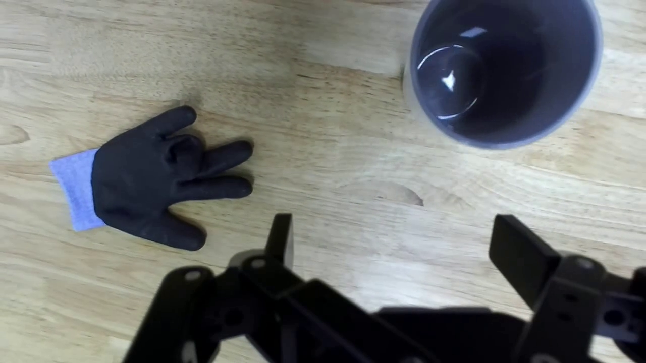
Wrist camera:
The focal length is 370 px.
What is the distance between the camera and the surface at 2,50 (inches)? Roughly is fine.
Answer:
I'd say 13 in.
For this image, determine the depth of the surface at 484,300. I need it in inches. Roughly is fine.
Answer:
Roughly 13 in.
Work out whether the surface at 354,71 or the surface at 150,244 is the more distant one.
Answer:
That's the surface at 150,244.
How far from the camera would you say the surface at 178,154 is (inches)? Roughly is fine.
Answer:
Looks like 13 in.
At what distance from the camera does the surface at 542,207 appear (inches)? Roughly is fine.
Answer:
It's roughly 12 in from the lens.
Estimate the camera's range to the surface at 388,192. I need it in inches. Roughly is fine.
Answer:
It's roughly 13 in from the lens.
